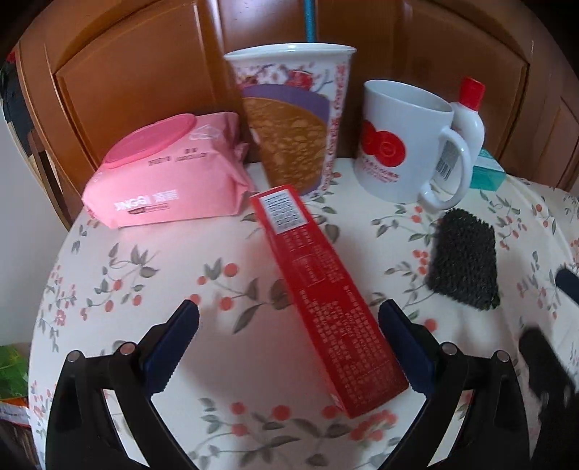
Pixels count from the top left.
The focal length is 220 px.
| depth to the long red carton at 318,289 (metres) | 0.103 |
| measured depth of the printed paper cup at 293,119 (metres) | 0.126 |
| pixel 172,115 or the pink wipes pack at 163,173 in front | pink wipes pack at 163,173 |
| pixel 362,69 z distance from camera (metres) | 0.153 |
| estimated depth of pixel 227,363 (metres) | 0.120 |
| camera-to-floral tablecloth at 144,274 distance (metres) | 0.163 |
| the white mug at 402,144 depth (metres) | 0.143 |
